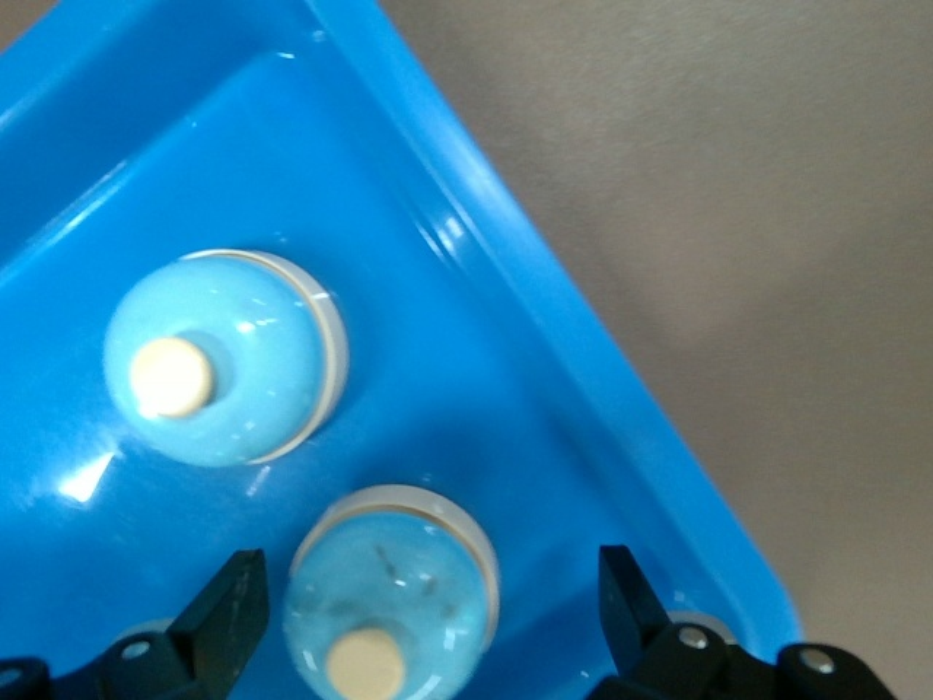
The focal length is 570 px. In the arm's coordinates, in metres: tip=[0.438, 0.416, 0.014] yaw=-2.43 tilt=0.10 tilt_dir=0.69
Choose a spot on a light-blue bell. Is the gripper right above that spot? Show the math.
Light-blue bell: pixel (391, 592)
Spot straight below the gripper: (432, 557)
Offset right in the image ~ -0.007 m
Offset up in the image ~ 0.001 m
Image right, in the arm's axes = (cos(yaw), sin(yaw)) = (cos(-2.43), sin(-2.43)) = (-0.757, -0.653)
Image up, in the arm's axes = (-sin(yaw), cos(yaw)) = (0.653, -0.757)
Move = offset right * image right + offset up * image up = -0.007 * (-0.757, -0.653) + 0.001 * (0.653, -0.757) = (0.006, 0.004) m
Target = tip + move = (0.438, 0.416) + (0.006, 0.004) = (0.444, 0.420) m
Length of the move = sqrt(0.006**2 + 0.004**2) = 0.007 m
Lined up (within 0.02 m)? 0.007 < 0.02, so yes
